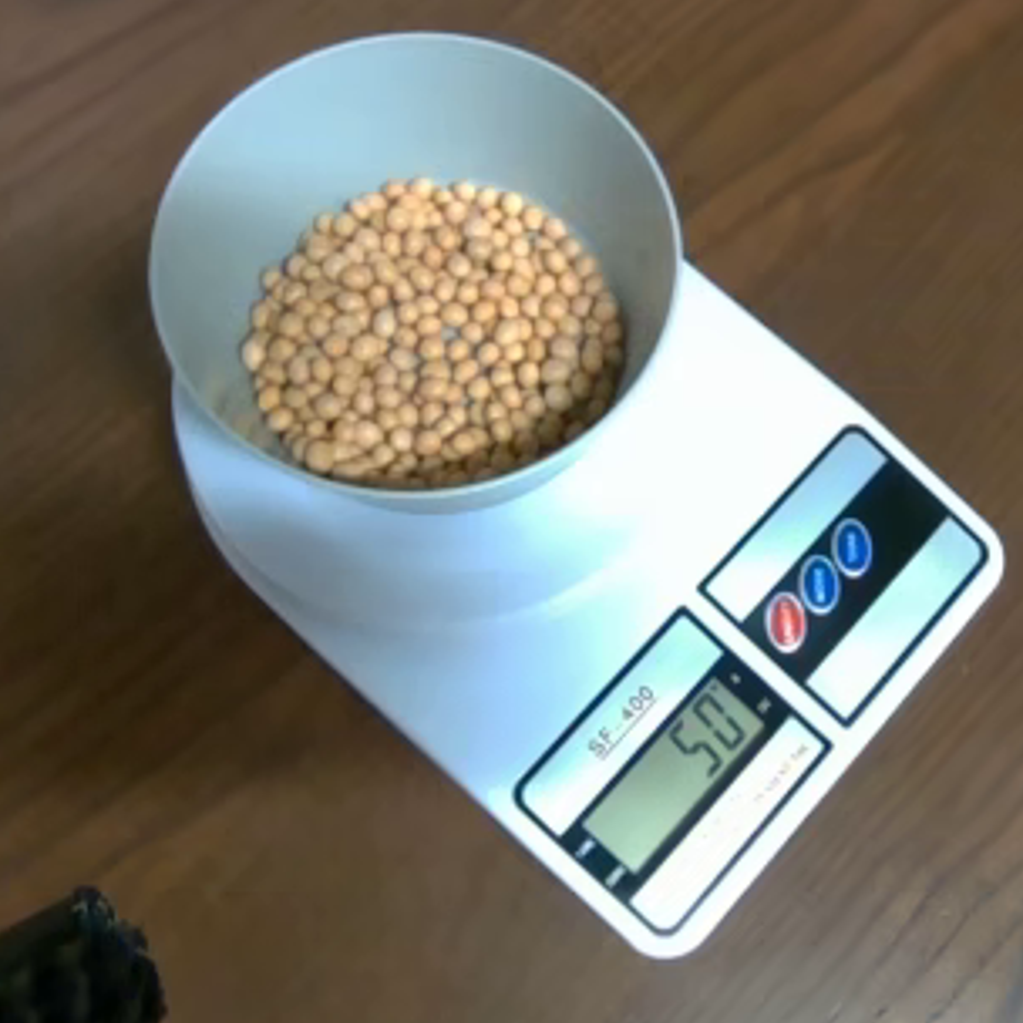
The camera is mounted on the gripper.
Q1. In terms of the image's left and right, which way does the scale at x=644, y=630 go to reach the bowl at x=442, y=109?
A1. Left.

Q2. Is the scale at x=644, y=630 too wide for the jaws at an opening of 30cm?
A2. No.

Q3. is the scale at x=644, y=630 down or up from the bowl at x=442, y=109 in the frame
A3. Down.

